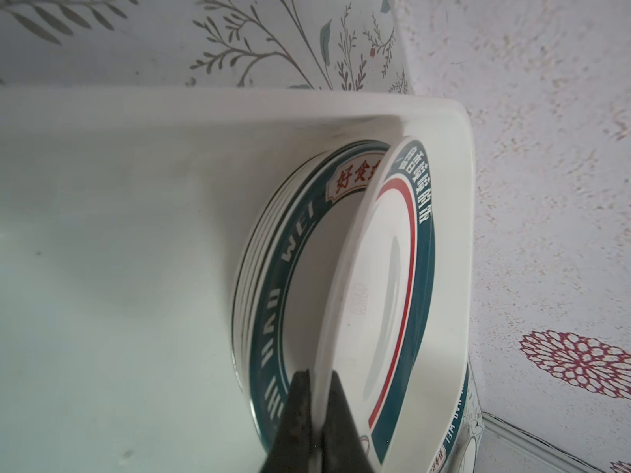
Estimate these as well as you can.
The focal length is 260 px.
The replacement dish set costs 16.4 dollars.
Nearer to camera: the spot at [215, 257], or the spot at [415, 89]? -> spot at [215, 257]
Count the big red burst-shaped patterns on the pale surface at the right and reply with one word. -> One
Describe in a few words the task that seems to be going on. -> handling plates in a white bin
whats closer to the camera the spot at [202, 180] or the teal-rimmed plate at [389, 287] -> spot at [202, 180]
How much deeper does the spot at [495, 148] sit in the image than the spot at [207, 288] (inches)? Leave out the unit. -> 6.3
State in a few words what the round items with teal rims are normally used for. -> serving food
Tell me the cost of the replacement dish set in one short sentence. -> The replacement dish set costs 16.4 dollars.
